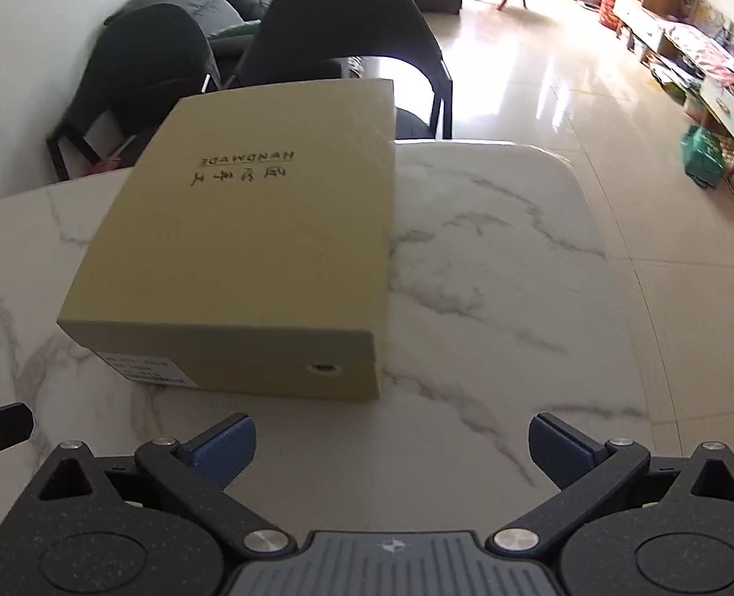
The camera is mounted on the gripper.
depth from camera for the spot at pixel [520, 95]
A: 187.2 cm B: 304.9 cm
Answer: A
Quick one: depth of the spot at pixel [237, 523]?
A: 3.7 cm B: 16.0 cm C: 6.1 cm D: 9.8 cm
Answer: C
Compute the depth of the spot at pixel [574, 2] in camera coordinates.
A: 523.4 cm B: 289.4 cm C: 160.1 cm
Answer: B
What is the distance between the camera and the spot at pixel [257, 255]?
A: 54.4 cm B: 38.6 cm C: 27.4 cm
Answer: C
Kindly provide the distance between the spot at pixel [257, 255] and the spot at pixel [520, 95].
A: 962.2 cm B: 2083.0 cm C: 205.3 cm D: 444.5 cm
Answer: C
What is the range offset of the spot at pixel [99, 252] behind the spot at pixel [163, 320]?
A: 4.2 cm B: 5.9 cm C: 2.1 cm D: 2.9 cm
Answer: A
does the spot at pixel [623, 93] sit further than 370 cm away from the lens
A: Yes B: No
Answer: B
